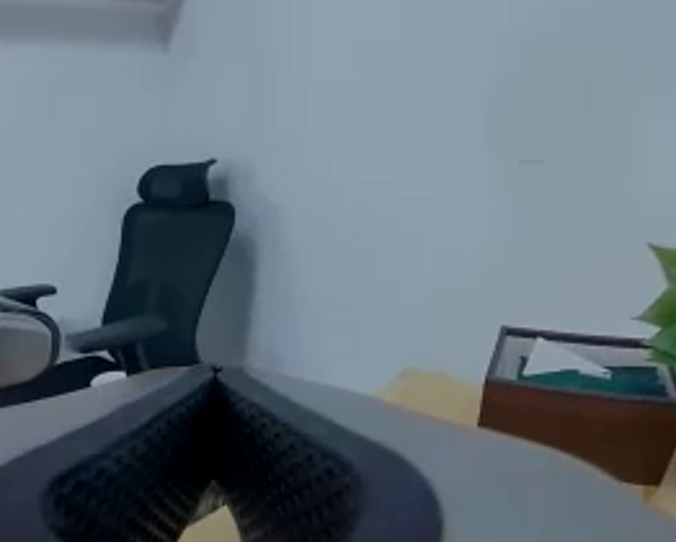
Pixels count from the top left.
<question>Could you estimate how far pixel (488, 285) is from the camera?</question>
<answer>Depth: 84.8 cm.</answer>
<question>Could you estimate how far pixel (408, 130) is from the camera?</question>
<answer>Depth: 85.1 cm.</answer>
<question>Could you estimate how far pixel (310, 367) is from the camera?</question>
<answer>Depth: 127.5 cm.</answer>
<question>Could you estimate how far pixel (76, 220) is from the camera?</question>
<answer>Depth: 119.6 cm.</answer>
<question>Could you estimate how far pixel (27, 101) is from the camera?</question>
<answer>Depth: 96.3 cm.</answer>
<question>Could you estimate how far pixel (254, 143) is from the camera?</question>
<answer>Depth: 115.7 cm.</answer>
